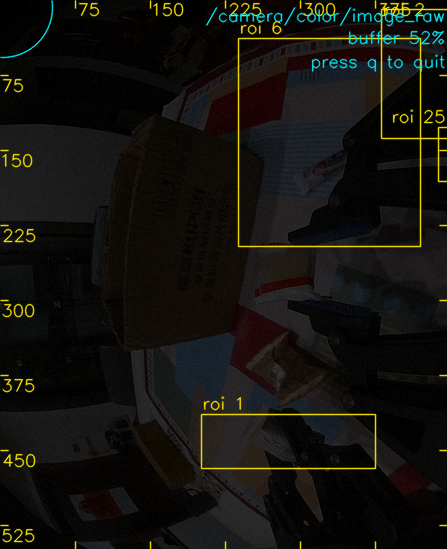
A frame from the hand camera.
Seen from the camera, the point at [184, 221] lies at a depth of 189 millimeters.
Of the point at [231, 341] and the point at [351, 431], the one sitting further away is the point at [231, 341].
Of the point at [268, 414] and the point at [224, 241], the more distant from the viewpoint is the point at [224, 241].
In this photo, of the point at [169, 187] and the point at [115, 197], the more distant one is the point at [115, 197].
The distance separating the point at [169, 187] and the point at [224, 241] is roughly 88 millimeters.
